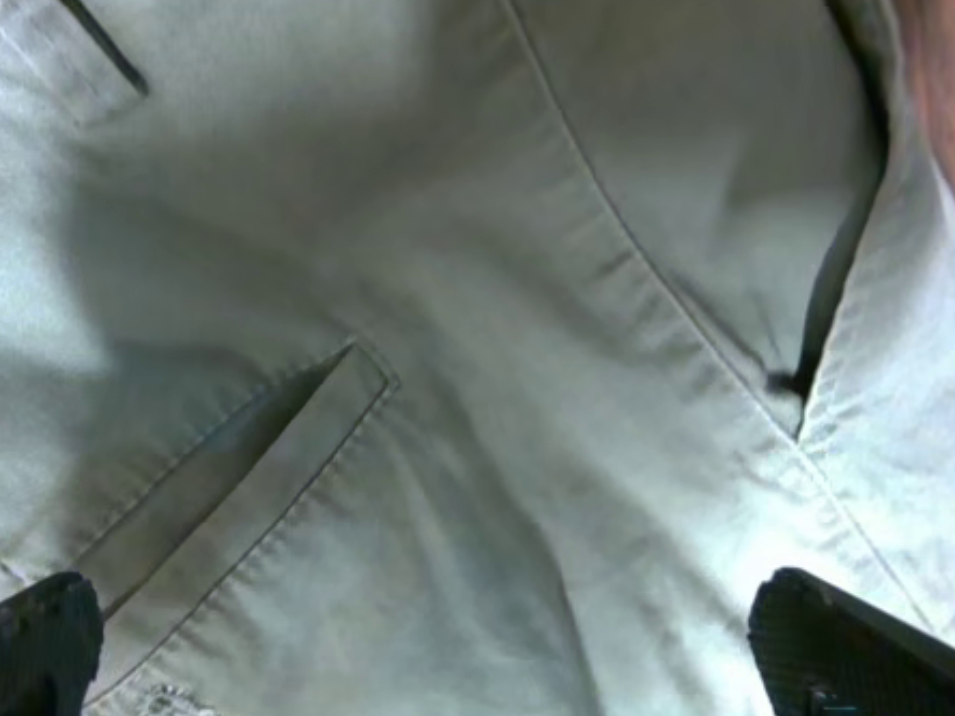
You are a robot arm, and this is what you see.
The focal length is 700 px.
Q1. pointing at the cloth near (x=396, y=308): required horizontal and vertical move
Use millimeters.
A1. left by 6 mm and up by 16 mm

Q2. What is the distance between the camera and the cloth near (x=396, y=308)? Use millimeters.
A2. 151 mm

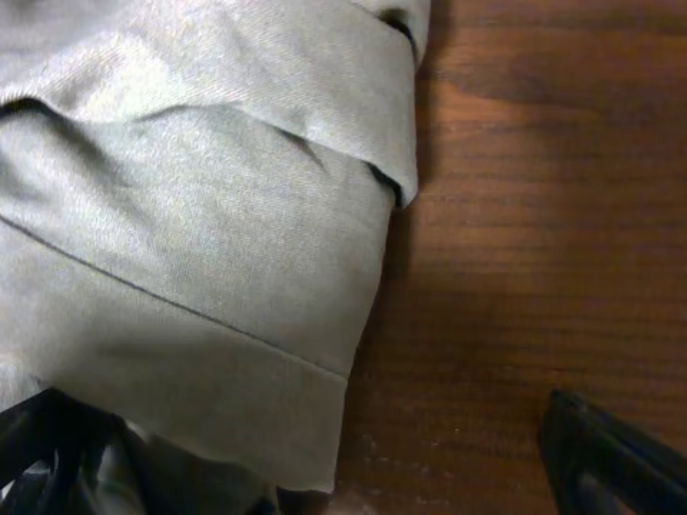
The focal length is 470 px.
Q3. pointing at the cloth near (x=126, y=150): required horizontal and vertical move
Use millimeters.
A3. left by 39 mm and up by 50 mm

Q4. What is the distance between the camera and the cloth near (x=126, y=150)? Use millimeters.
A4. 98 mm

